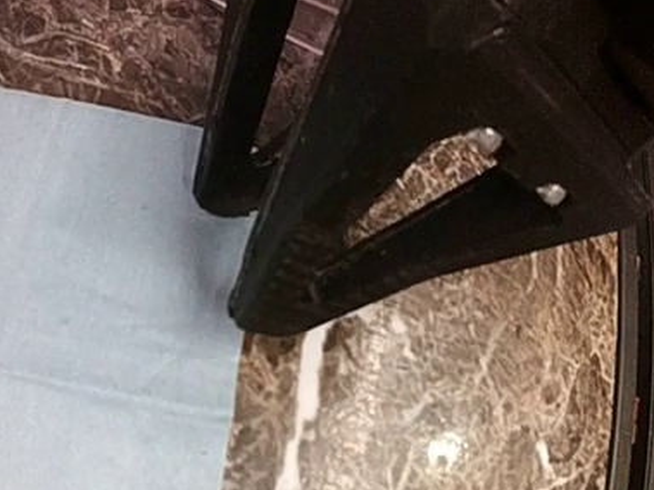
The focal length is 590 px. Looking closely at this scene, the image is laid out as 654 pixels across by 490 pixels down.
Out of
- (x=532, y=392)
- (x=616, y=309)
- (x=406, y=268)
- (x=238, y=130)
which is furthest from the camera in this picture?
(x=616, y=309)

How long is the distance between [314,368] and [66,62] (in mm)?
107

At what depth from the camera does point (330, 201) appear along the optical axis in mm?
86

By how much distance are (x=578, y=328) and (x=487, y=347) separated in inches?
1.50

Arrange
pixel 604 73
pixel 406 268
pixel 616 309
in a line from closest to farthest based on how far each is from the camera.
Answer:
1. pixel 604 73
2. pixel 406 268
3. pixel 616 309

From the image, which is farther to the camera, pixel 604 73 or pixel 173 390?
pixel 173 390

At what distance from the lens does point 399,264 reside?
0.109 meters

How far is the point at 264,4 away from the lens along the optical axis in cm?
11.0

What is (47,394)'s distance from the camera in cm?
11.3

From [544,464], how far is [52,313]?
13.3cm

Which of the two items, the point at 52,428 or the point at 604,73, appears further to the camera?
the point at 52,428

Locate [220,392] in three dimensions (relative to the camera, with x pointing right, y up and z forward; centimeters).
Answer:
(-2.4, -3.3, 12.7)

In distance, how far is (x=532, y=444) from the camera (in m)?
0.150

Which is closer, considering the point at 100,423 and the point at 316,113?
the point at 316,113

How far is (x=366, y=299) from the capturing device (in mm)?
114

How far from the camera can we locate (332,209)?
8.8 cm

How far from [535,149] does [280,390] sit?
0.082 metres

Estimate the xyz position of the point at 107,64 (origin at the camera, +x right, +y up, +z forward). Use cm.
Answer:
(-6.0, 5.2, 15.4)

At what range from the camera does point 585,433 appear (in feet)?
0.517

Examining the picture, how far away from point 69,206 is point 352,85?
0.288 feet

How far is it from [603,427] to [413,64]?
0.468 ft

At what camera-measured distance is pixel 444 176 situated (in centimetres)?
17.7

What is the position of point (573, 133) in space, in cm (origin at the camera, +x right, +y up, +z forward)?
(3.3, 1.5, 7.3)
